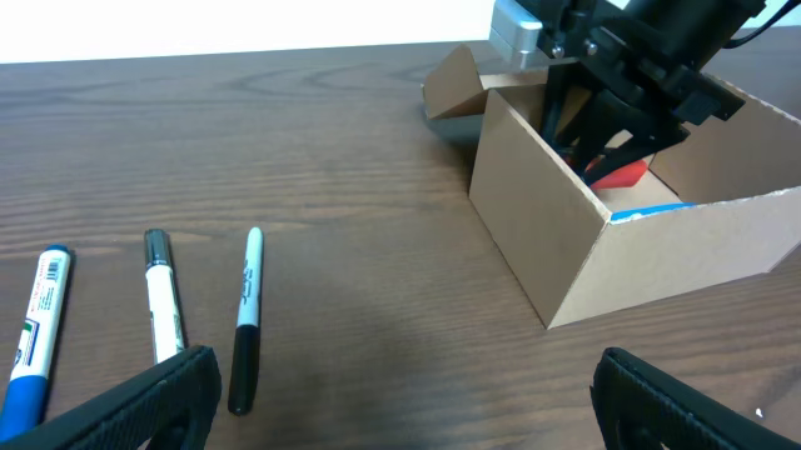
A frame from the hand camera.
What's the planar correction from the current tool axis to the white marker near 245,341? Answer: 9.1 centimeters to the left, 9.2 centimeters down.
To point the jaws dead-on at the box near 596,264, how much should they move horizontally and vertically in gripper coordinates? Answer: 10.6 centimeters to the right, 4.4 centimeters down.
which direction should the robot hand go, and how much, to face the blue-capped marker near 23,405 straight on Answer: 19.0 centimeters to the left, 9.8 centimeters down.
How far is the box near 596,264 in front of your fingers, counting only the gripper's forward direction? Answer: Approx. 11.9 centimeters.
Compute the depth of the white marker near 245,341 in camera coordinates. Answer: Approx. 23.6 centimeters.
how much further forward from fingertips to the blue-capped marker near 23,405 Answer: Approx. 7.1 centimeters.
